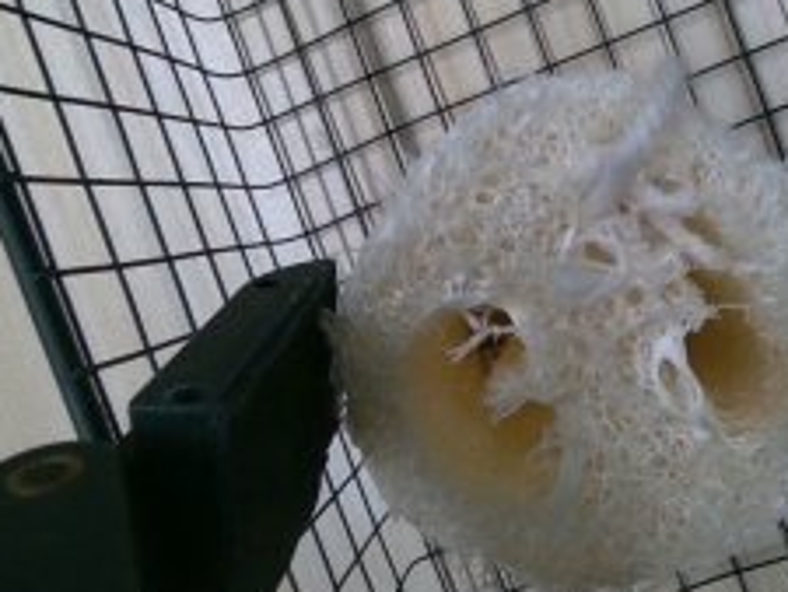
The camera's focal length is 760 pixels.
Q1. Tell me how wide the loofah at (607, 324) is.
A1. About 5.0 cm across.

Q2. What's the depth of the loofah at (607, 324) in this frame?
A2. Around 7.2 cm.

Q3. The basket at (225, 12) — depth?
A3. I'd estimate 17.2 cm.

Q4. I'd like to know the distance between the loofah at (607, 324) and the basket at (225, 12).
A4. It's about 13.9 cm.

